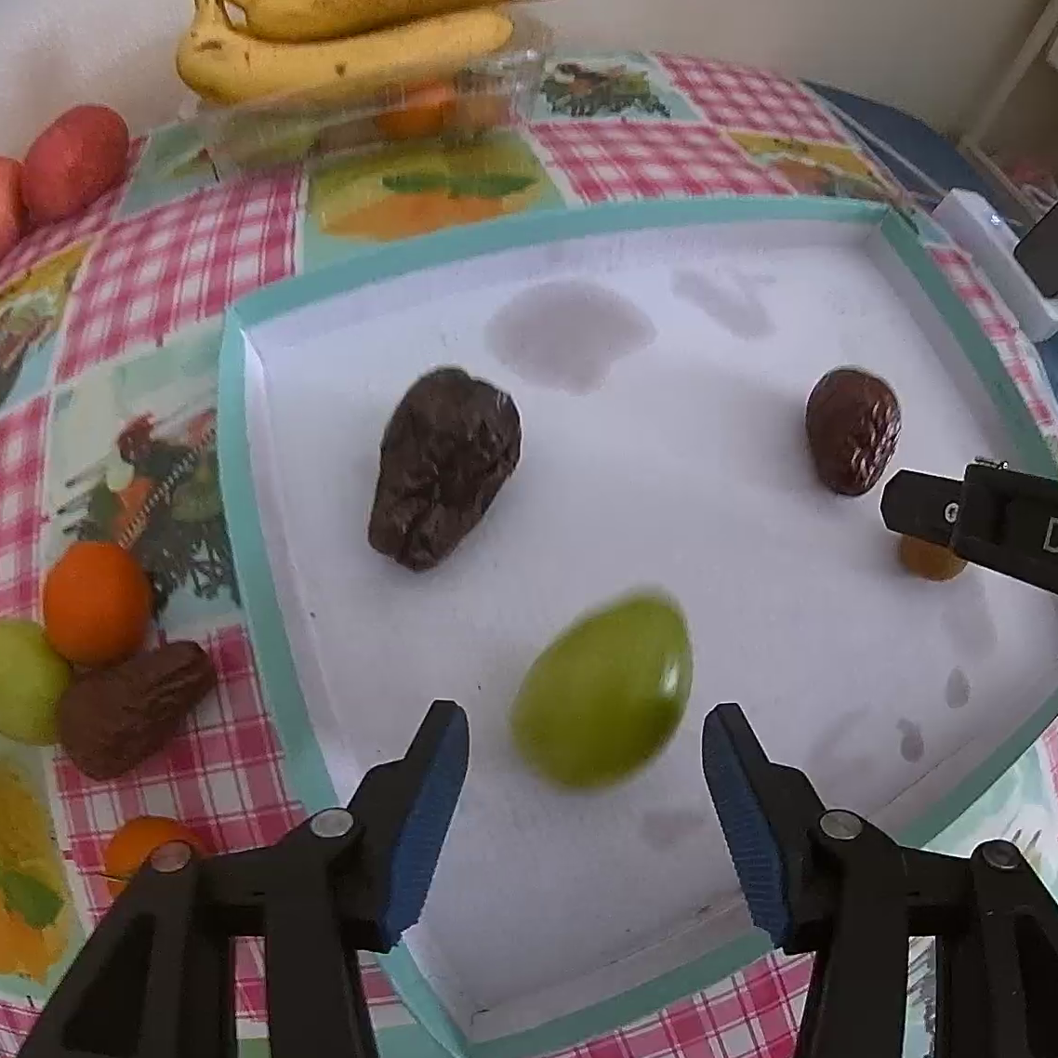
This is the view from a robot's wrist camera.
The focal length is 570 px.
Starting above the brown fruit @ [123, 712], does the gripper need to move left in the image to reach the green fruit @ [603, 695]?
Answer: no
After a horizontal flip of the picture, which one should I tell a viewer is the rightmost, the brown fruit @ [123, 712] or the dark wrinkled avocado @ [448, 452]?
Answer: the brown fruit
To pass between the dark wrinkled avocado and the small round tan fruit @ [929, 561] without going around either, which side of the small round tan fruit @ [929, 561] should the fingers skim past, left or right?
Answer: left
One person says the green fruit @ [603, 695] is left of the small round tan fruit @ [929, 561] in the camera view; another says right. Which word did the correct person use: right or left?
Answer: left
